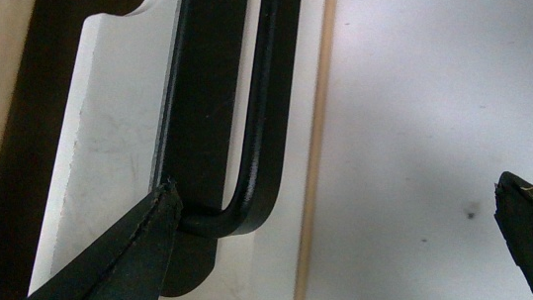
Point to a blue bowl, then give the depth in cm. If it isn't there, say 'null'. null
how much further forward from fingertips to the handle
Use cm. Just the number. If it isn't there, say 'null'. 3.1
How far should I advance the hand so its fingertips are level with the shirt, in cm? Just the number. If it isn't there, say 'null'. null
